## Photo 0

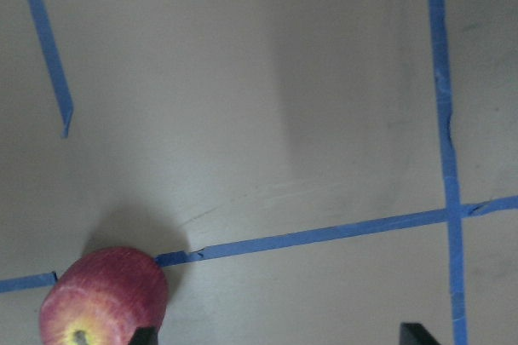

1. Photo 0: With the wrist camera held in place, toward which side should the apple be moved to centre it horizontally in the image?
right
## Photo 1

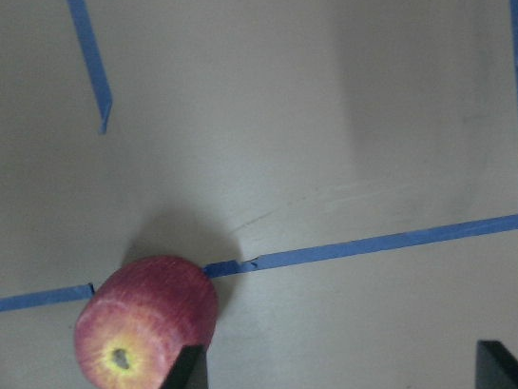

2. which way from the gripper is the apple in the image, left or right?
left
